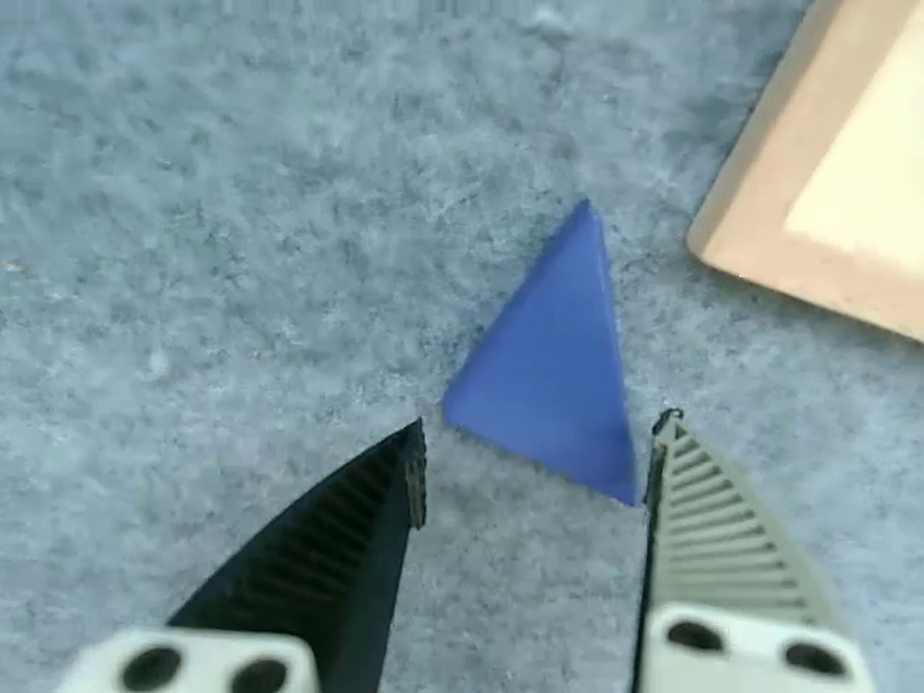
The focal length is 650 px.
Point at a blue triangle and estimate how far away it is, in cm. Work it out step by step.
Location: (556, 363)
Endpoints: (458, 372), (619, 351)
Apparent size = sqrt((619 - 458)^2 + (372 - 351)^2) = 162 px
Actual size ≈ 3.0 cm
Distance from the camera = focal length * actual size / apparent size = 650 * 3.0 / 162 = 12.0 cm
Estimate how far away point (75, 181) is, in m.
0.107
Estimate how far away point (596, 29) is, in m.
0.096
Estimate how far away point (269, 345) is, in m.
0.123
